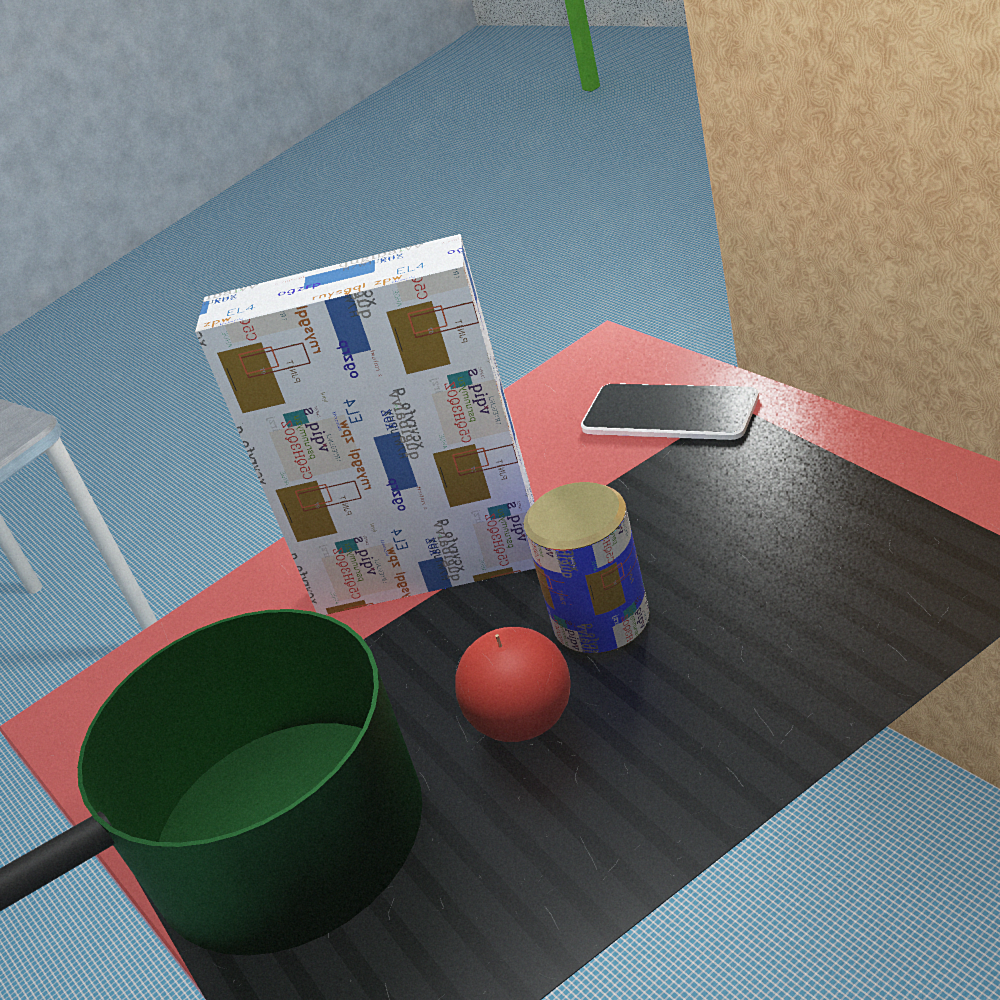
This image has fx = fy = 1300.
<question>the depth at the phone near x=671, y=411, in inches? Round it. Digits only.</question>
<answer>46</answer>
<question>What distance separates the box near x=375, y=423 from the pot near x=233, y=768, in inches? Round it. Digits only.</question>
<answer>11</answer>
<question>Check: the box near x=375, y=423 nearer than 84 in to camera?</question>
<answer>Yes.</answer>
